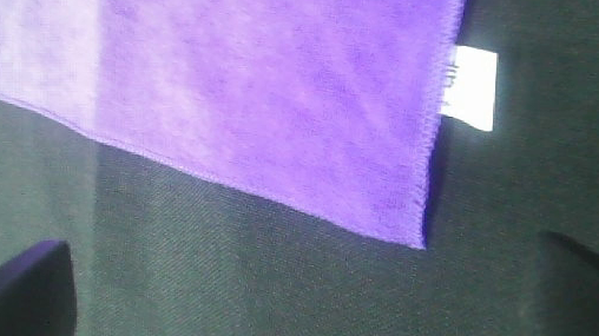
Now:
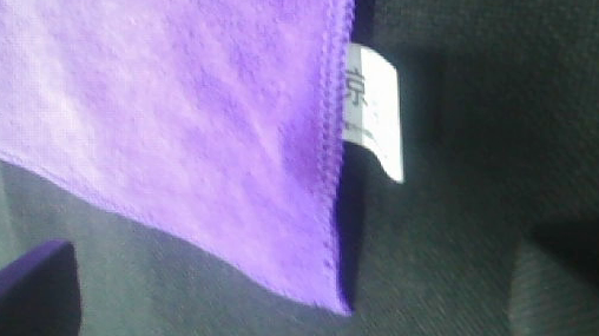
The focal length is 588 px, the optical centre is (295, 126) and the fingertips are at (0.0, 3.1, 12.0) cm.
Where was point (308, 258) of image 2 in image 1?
[400, 200]
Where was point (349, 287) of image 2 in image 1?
[426, 225]
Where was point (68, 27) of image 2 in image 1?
[200, 35]
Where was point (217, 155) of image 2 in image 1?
[323, 130]
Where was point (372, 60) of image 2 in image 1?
[467, 54]
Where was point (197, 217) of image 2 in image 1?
[296, 181]
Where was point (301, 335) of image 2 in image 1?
[378, 271]
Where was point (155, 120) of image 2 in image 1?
[268, 106]
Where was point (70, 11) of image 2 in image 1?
[204, 22]
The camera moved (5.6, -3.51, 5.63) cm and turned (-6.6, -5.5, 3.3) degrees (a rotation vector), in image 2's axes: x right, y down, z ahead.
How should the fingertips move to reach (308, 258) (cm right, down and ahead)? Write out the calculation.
Same point in image 1: (400, 200)
Lens distortion: small
With the camera's turn undone = (400, 200) rotated by (6.6, 5.5, -3.3) degrees = (461, 125)
Parallax in x = 461 - 308 = 153 px
Pixels from centre = 461 - 295 = 166 px
Depth = (focal length · move right - pixels from centre · move ahead) / parallax = (588 · 5.6 - 166 · 5.63) / 153 = (3292.8 - 934.58) / 153 = 2358.22 / 153 = 15.4 cm
Right of the camera = (x - centre x) · depth / focal length = (308 - 295) · 15.4 / 588 = 0.3 cm
Down from the camera = (y - centre y) · depth / focal length = (258 - 126) · 15.4 / 588 = 3.5 cm
Offset = (right, down, depth) - fingertips = (0.3, 3.5, 15.4) - (0.0, 3.1, 12.0) = (0.3, 0.4, 3.4) cm
If I closed now, would that point be between the fingertips? no
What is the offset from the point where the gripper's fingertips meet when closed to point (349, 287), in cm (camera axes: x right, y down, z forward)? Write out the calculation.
Same point in image 1: (426, 225)
Lens distortion: small
With the camera's turn undone = (426, 225) rotated by (6.6, 5.5, -3.3) degrees = (488, 149)
Parallax in x = 488 - 349 = 139 px
Pixels from centre = 488 - 295 = 193 px
Depth = (focal length · move right - pixels from centre · move ahead) / parallax = (588 · 5.6 - 193 · 5.63) / 139 = (3292.8 - 1086.59) / 139 = 2206.21 / 139 = 15.9 cm
Right of the camera = (x - centre x) · depth / focal length = (349 - 295) · 15.9 / 588 = 1.5 cm
Down from the camera = (y - centre y) · depth / focal length = (287 - 126) · 15.9 / 588 = 4.4 cm
Offset = (right, down, depth) - fingertips = (1.5, 4.4, 15.9) - (0.0, 3.1, 12.0) = (1.5, 1.3, 3.9) cm
If I closed now, would that point be between the fingertips? no
